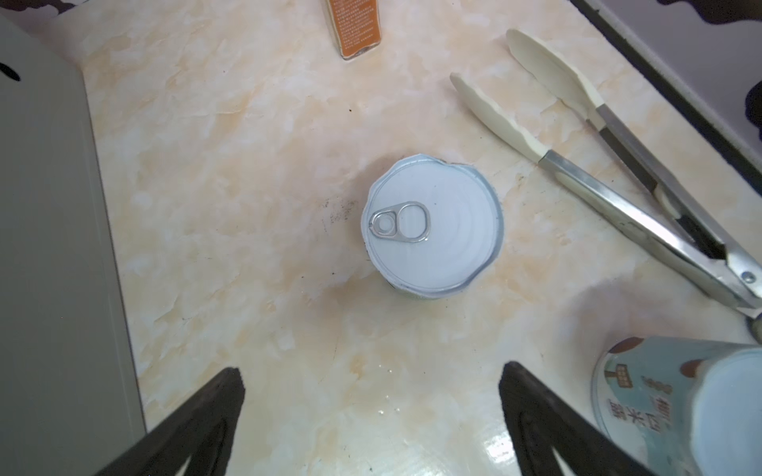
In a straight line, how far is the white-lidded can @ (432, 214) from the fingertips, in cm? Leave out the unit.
8.4
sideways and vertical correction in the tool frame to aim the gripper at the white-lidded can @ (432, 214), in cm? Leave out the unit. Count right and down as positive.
3.6, -2.7
